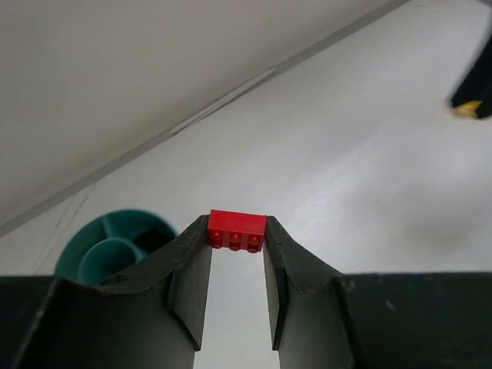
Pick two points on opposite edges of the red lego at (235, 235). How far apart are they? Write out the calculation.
Real span: about 1.6 cm
Edges: (234, 250), (238, 212)
Apparent span = sqrt((238 - 234)^2 + (250 - 212)^2) = 38 px
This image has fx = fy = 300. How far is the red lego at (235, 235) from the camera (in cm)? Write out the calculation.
Depth = focal length * real span / apparent span = 300 * 1.6 / 38 = 12.6 cm
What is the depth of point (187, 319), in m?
0.085
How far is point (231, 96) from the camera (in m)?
0.554
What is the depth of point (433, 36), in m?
0.597
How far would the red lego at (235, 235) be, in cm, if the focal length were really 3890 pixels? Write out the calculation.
Depth = focal length * real span / apparent span = 3890 * 1.6 / 38 = 163.8 cm
